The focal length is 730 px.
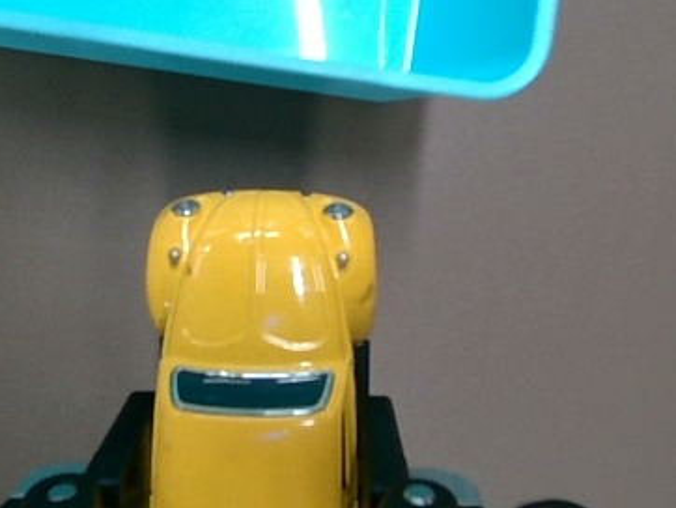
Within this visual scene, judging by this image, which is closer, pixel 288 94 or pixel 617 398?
pixel 288 94

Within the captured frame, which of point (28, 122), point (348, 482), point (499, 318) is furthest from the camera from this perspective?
point (499, 318)

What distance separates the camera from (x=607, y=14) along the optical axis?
26.3 cm

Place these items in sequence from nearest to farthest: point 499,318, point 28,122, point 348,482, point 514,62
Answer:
point 348,482
point 514,62
point 28,122
point 499,318

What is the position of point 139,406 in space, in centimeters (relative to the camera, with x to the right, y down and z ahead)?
(-4.2, 3.2, 15.3)

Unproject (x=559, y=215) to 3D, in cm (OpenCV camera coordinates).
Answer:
(8.1, -1.4, 26.9)

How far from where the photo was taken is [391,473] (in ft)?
0.43

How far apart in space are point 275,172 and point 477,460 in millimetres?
129

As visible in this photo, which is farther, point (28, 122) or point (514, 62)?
point (28, 122)

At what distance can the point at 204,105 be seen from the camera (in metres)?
0.25

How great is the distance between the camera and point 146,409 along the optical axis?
15.2 cm

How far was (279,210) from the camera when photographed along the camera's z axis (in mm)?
151

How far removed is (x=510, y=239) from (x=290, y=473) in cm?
15.6

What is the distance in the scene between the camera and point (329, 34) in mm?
251

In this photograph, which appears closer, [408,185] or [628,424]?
[408,185]

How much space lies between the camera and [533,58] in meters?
0.16

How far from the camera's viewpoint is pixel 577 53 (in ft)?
0.86

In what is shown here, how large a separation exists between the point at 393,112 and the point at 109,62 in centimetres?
10.2

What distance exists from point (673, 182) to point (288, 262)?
0.19 meters

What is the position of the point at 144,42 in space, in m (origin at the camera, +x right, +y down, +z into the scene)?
(-0.042, -0.046, 0.150)

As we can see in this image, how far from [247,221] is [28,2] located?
5.81 inches

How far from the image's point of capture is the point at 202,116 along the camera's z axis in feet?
0.82

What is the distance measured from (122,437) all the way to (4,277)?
13.3 centimetres
